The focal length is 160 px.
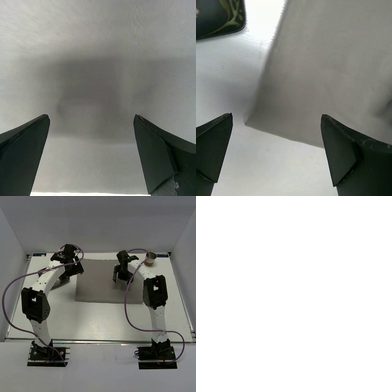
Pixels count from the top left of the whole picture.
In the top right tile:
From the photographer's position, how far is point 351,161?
0.280 ft

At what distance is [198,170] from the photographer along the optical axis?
8.7cm

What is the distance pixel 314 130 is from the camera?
344mm

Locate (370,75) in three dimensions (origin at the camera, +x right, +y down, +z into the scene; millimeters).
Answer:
(149, -45, 325)

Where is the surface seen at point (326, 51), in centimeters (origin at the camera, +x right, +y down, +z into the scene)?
(5.6, -8.1, 28.5)

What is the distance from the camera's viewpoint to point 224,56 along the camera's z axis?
0.25 metres

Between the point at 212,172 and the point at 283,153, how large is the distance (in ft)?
0.85

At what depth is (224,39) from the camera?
243mm

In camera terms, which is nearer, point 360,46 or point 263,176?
point 360,46

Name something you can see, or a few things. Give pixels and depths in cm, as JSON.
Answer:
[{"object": "placemat", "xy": [338, 61], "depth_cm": 29.7}]

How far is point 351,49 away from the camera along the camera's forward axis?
0.29 meters

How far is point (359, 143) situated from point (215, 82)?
0.25m

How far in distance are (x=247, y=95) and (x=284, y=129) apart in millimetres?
104

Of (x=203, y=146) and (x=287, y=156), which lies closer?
(x=203, y=146)

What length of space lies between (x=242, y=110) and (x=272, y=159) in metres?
0.14

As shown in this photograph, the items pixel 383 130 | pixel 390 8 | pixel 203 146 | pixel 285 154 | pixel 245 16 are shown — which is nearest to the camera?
pixel 203 146

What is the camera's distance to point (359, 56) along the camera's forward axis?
30.5 centimetres

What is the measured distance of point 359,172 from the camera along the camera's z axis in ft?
0.26
